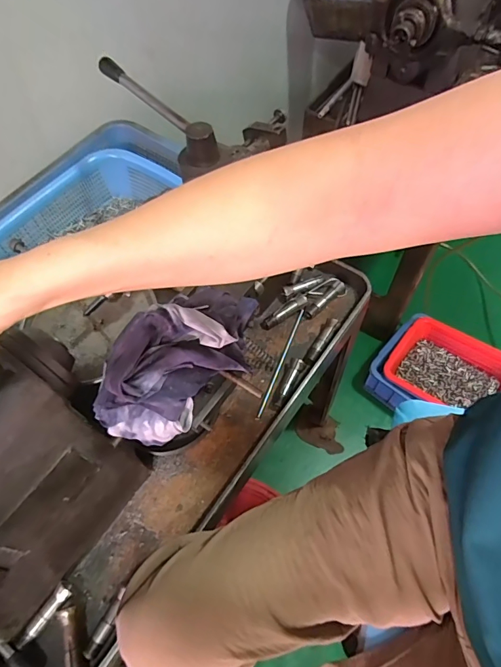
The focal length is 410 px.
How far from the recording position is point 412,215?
218mm

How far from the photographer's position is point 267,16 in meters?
1.031

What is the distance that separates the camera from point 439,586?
34.8 cm

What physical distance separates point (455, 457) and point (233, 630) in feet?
0.771

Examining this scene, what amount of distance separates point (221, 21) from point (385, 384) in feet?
3.315

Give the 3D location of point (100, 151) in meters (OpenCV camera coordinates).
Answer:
(-0.248, -0.300, 0.668)

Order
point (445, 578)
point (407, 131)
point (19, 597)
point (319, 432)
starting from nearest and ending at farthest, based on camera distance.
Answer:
point (407, 131) < point (445, 578) < point (19, 597) < point (319, 432)

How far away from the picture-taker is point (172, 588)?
36.3 centimetres

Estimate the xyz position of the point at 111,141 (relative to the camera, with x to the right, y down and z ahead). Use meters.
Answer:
(-0.234, -0.324, 0.684)

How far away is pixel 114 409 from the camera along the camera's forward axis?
369 millimetres

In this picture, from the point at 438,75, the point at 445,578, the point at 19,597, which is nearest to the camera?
the point at 445,578

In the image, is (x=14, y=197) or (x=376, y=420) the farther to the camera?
(x=376, y=420)

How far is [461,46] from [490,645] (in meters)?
0.742

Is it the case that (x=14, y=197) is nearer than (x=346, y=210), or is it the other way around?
(x=346, y=210)

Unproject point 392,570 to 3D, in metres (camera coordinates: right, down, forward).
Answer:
(0.121, 0.203, 0.347)

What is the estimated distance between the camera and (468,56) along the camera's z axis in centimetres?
67.5

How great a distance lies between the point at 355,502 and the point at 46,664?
40.0 centimetres

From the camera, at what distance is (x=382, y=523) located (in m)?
0.354

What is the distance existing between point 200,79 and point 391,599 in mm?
1040

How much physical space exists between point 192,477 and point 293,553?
0.714 feet

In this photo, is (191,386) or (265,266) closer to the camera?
(265,266)

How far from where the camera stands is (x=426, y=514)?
13.75 inches

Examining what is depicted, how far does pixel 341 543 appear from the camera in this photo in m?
0.355
